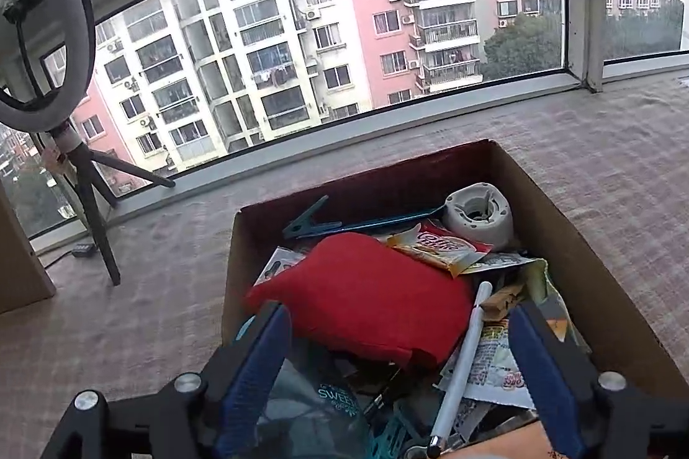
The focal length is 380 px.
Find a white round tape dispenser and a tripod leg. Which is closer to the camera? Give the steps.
White round tape dispenser: at (478, 213), depth ≈ 32.4 cm
Tripod leg: at (99, 157), depth ≈ 39.1 cm
Depths: 32.4 < 39.1
Closer: white round tape dispenser
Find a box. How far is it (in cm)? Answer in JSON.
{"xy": [647, 361], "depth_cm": 18.1}
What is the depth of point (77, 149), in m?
0.355
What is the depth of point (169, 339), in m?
0.330
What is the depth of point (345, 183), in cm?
34.1
